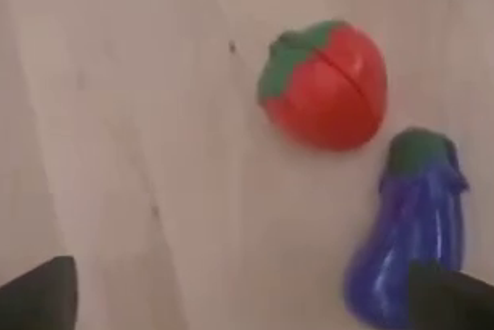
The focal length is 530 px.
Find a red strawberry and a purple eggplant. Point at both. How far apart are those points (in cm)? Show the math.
Red strawberry: pixel (325, 84), depth ≈ 16.8 cm
Purple eggplant: pixel (412, 227), depth ≈ 16.8 cm
Gap across the image ≈ 5.4 cm
Depth gap = 16.8 - 16.8 = 0.0 cm
Distance = sqrt(gap across the image^2 + depth gap^2) = sqrt(5.4^2 + 0.0^2) = 5.4 cm
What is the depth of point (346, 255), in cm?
20.1
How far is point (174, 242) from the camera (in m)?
0.218
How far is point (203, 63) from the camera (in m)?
0.219
